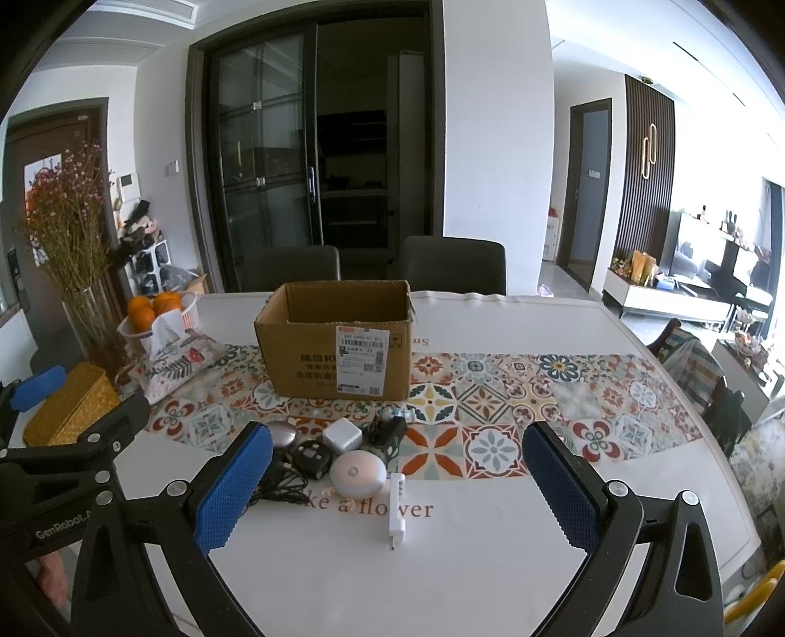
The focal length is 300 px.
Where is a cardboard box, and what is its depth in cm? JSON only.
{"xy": [312, 359], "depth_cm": 44.8}
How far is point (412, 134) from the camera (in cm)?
148.3
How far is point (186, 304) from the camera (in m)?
0.74
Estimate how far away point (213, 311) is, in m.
0.80
